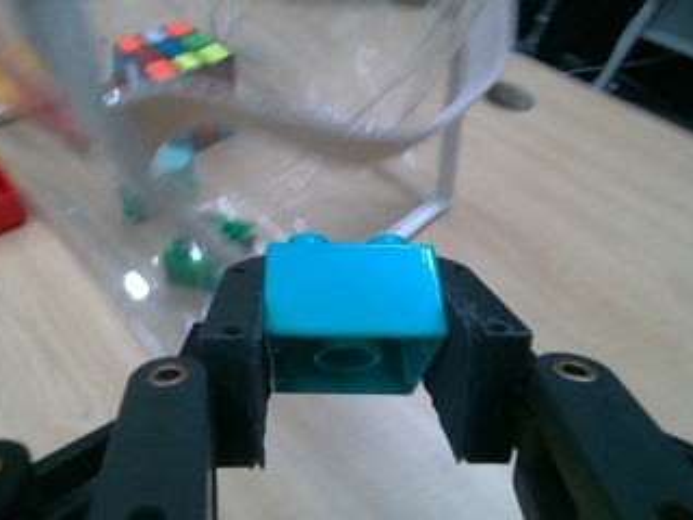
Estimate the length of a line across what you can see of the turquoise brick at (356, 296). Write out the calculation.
True size: about 3.2 cm
Endpoints: (356, 243), (356, 393)
Size in pixels = 393 - 243 = 150 px
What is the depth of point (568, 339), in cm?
24.6
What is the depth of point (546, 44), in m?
1.926
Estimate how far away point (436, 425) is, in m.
0.208
